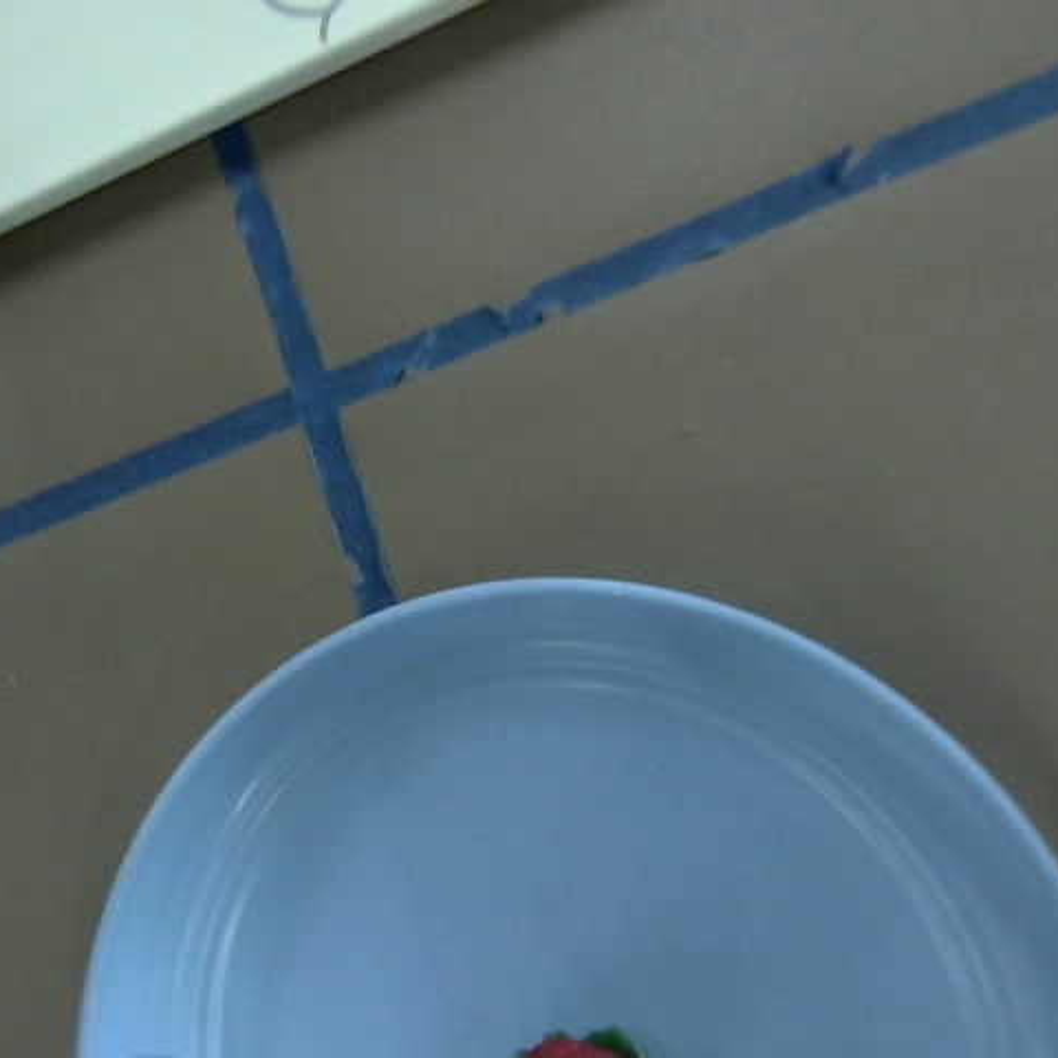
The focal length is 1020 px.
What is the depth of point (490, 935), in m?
0.22
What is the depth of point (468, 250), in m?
0.24
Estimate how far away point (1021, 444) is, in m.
0.21
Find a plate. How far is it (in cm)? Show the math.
Position in the image: (578, 838)
Opposite edges: (146, 818), (1026, 818)
Apparent size = 1026 - 146 = 880 px
Actual size ~ 17.0 cm
Distance = focal length * actual size / apparent size = 1020 * 17.0 / 880 = 19.7 cm
